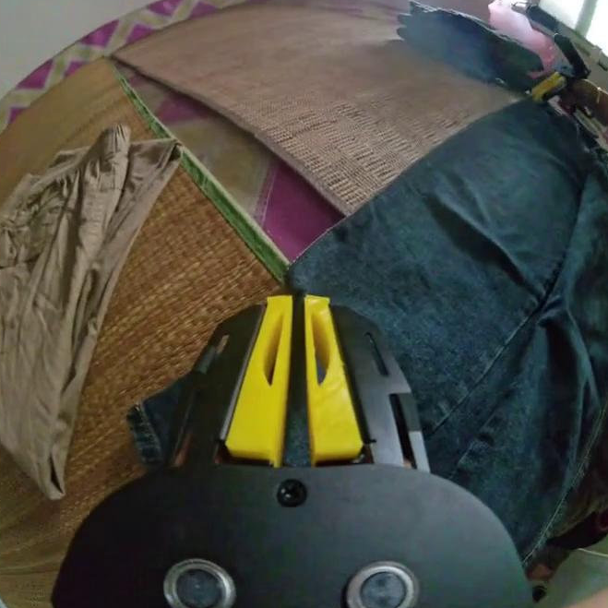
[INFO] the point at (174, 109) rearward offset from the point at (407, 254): 5 inches
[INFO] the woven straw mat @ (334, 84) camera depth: 14 inches
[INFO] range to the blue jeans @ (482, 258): 9 inches
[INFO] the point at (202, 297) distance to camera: 8 inches
